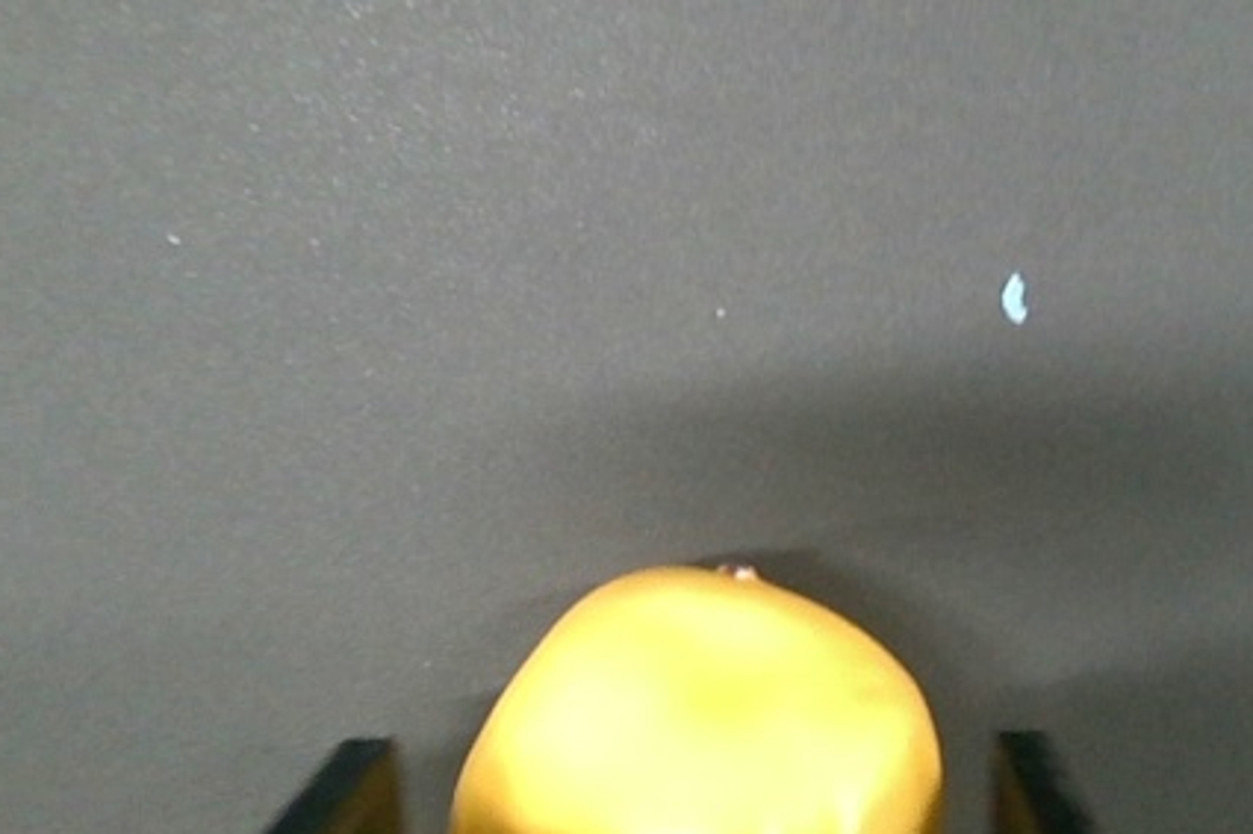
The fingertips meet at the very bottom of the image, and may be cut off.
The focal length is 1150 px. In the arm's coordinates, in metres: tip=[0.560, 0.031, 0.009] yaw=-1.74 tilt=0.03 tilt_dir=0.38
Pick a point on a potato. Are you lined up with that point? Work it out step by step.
Potato: pixel (706, 820)
Spot straight below the gripper: (701, 821)
Gap right in the image ≈ 0.003 m
Gap up in the image ≈ 0.016 m
Image right, in the arm's axes = (cos(yaw), sin(yaw)) = (cos(-1.74), sin(-1.74)) = (-0.168, -0.986)
Image up, in the arm's axes = (-sin(yaw), cos(yaw)) = (0.986, -0.168)
Move = gap right · image right + gap up · image up = 0.003 · (-0.168, -0.986) + 0.016 · (0.986, -0.168) = (0.015, -0.006) m
Target = tip + move = (0.560, 0.031) + (0.015, -0.006) = (0.575, 0.025) m
Length of the move = √(0.015² + (-0.006)²) = 0.016 m
Lined up (within 0.02 m)? 0.016 < 0.02, so yes
